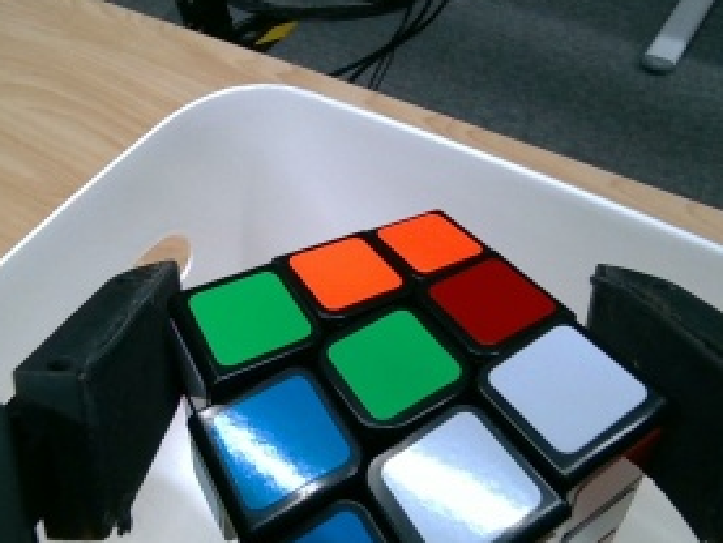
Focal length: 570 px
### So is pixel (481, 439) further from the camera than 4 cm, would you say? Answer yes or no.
yes

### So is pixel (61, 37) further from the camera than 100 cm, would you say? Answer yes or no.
no

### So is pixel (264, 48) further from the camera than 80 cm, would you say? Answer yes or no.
yes

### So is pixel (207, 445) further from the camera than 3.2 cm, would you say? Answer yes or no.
yes

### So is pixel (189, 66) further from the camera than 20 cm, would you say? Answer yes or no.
yes

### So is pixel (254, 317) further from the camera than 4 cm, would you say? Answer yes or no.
yes

